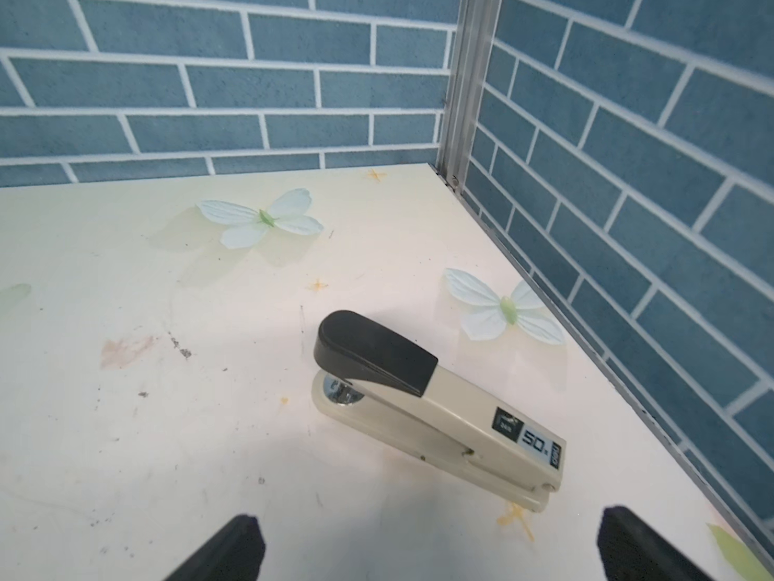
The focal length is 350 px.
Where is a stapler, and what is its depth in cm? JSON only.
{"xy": [382, 386], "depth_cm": 18.0}
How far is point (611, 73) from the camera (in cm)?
28.2
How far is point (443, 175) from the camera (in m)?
0.502
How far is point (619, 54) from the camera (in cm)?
27.4
